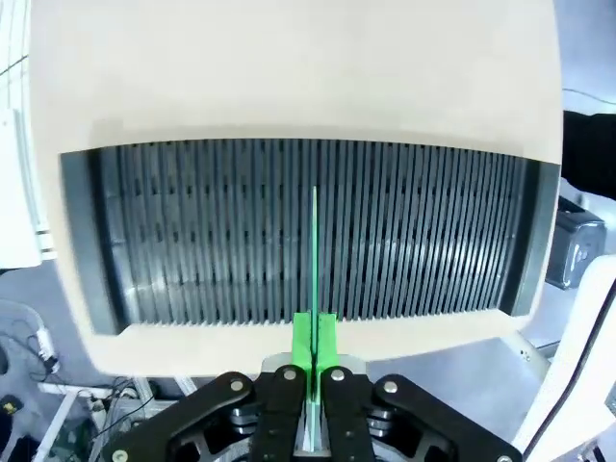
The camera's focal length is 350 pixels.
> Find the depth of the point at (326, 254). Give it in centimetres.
about 32.0 centimetres
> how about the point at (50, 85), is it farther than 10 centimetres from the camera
yes
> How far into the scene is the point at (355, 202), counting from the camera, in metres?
about 0.308 metres
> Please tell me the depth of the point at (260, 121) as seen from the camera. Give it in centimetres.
about 29.1 centimetres
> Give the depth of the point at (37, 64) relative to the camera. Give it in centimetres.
about 23.4 centimetres
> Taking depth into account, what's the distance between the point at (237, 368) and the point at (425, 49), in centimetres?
about 39.3 centimetres
